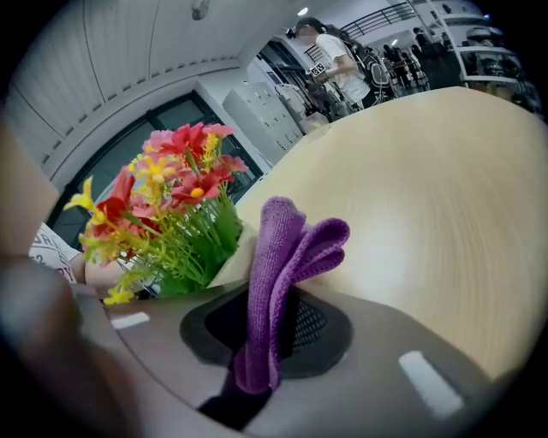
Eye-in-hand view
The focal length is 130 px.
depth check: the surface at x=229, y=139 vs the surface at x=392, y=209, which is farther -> surface at x=229, y=139
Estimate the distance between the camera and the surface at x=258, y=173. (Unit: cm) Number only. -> 271.6
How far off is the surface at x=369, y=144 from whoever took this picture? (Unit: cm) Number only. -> 27.4
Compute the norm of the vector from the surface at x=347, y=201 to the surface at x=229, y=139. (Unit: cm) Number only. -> 277.8
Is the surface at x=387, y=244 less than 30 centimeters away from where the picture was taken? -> yes
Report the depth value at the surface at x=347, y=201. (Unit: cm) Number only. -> 20.7
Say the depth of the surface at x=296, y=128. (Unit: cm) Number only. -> 225.4
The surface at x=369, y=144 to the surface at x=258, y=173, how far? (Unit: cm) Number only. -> 261.2
